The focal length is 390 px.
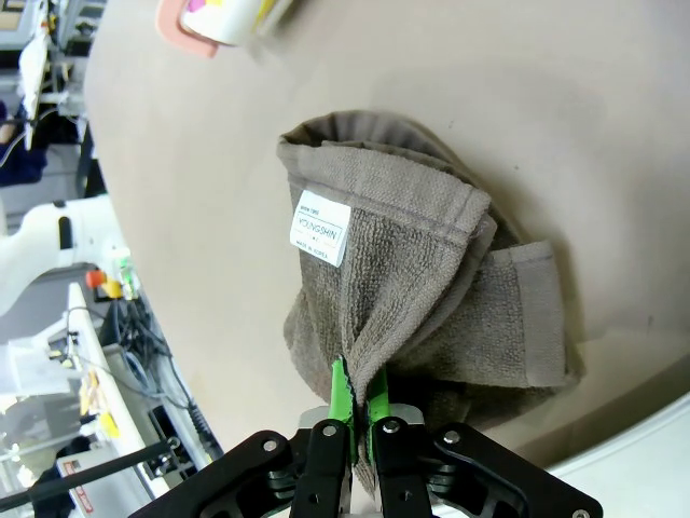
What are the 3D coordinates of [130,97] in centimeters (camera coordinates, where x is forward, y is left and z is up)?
(39.2, 25.3, 19.9)

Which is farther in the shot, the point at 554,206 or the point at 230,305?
the point at 230,305

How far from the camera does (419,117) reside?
0.595 ft

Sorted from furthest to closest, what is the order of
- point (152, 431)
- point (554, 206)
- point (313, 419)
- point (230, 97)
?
point (152, 431) > point (230, 97) > point (554, 206) > point (313, 419)

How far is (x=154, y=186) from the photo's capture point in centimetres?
37.1

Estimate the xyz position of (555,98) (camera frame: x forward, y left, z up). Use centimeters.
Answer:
(13.9, -8.9, 7.0)

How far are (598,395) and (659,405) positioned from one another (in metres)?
0.031

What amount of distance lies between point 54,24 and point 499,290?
2182 mm

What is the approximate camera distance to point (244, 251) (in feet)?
0.935

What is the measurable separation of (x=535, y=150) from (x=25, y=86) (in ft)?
7.235

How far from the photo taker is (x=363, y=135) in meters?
0.169

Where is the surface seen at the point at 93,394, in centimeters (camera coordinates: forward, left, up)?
(84.2, 65.1, -33.4)

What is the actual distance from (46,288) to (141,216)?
10.122 feet

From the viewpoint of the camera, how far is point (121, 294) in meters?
0.778

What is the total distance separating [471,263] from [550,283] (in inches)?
1.16

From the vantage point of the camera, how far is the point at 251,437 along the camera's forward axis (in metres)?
0.096

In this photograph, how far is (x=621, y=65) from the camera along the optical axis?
0.117 meters

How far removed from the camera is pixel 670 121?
0.359ft

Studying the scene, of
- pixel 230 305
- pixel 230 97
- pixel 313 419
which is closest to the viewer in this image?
pixel 313 419

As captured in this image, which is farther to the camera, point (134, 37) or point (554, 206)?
point (134, 37)

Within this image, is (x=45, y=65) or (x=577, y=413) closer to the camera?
(x=577, y=413)

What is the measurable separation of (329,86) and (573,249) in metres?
0.156

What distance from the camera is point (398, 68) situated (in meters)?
0.183
